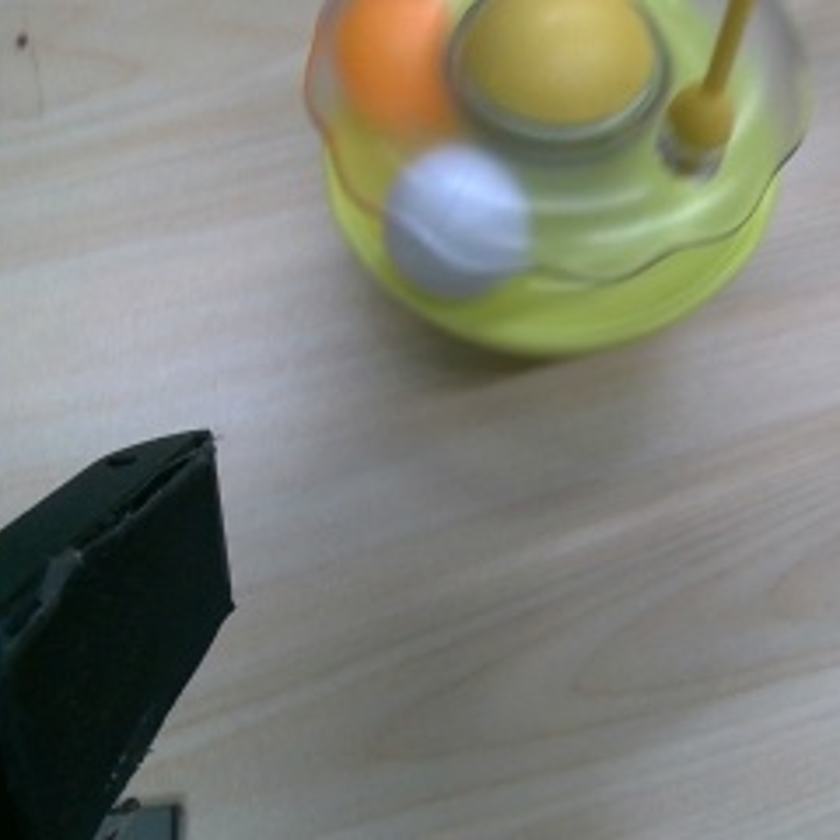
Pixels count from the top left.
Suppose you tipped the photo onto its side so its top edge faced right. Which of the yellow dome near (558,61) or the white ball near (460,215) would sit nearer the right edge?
the yellow dome

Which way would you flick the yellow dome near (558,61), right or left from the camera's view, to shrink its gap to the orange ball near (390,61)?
left

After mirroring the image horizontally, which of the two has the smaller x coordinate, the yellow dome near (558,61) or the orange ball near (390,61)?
the yellow dome

